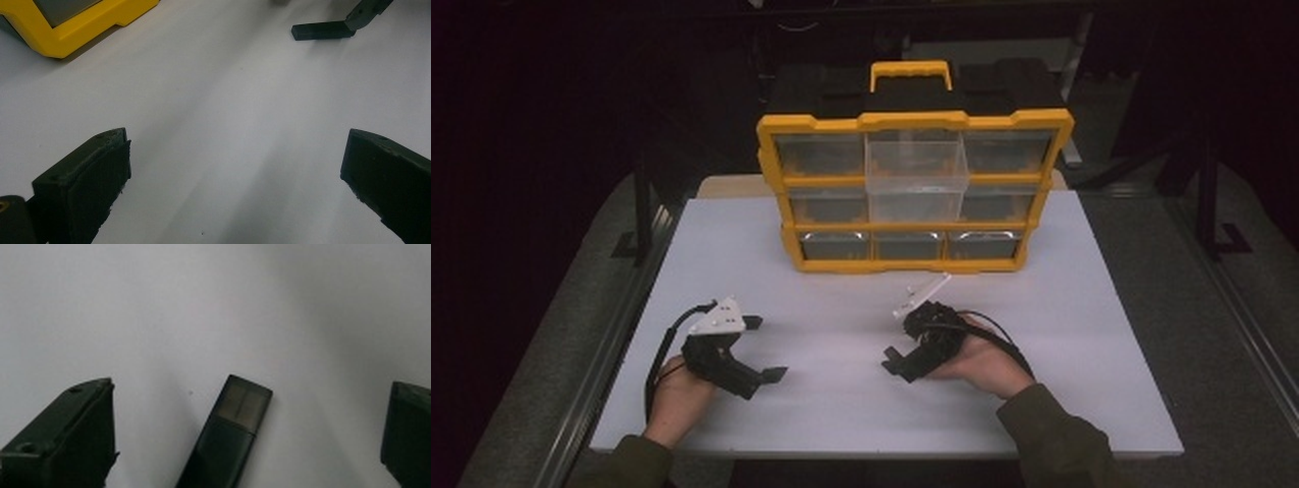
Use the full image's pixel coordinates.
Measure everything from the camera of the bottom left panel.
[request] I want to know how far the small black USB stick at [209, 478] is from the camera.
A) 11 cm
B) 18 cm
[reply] A)
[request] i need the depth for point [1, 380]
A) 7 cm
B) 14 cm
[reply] B)
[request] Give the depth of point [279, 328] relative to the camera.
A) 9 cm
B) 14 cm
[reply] B)
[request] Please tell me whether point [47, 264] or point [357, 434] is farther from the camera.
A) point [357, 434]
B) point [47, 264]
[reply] B)
